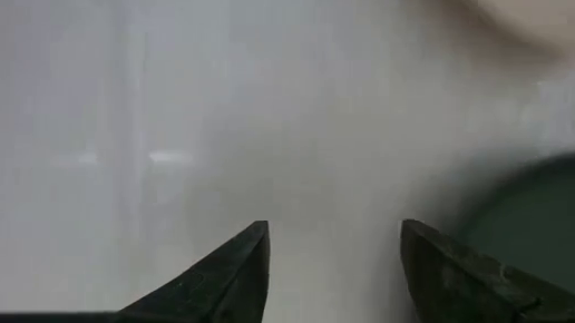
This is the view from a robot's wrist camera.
How far off is the spot at pixel (513, 238) from the spot at pixel (377, 257)?
[A] 43 mm
[B] 93 mm
B
depth from camera for the spot at pixel (449, 67)
[A] 337 mm
[B] 213 mm
[C] 536 mm
[D] 134 mm
B
What's the as-the-crow-flies distance from the spot at pixel (320, 276) to the spot at pixel (367, 90)?
[A] 109 mm
[B] 338 mm
[C] 595 mm
[D] 192 mm
A
